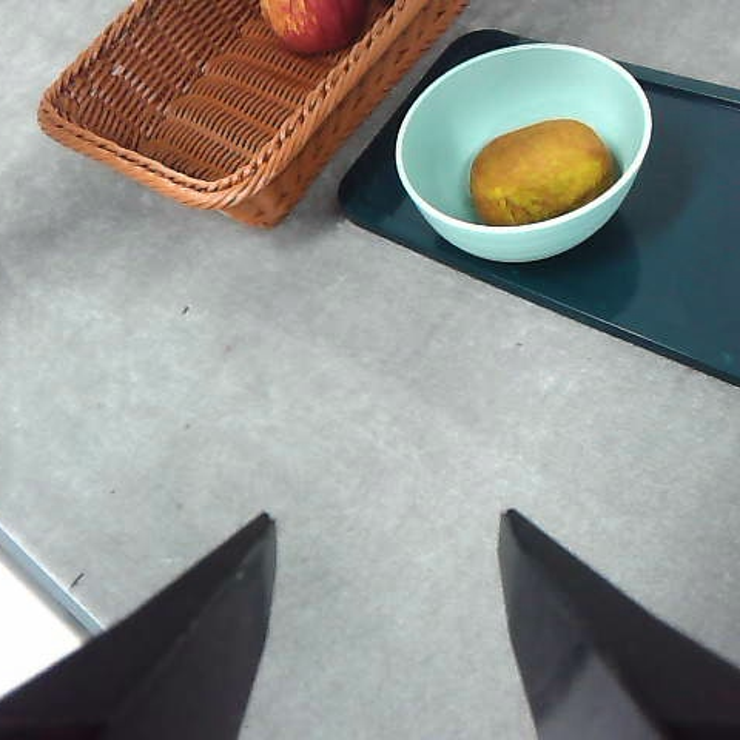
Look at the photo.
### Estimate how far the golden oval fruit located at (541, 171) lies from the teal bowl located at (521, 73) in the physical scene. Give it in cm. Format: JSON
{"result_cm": 7.1}

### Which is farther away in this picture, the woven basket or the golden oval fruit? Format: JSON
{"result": "woven basket"}

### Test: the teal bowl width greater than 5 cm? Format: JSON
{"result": true}

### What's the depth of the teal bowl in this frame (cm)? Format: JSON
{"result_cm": 37.0}

